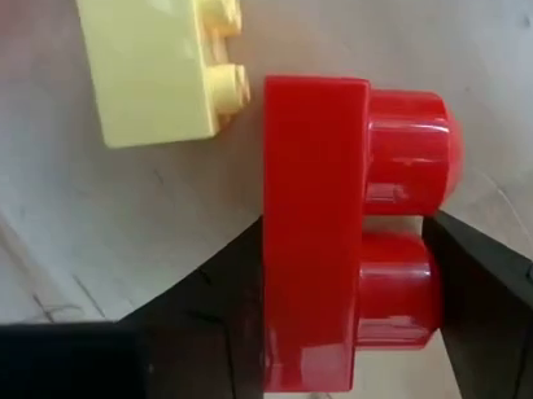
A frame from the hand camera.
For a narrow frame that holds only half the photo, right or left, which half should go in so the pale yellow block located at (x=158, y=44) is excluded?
right
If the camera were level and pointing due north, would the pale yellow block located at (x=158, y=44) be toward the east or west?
west
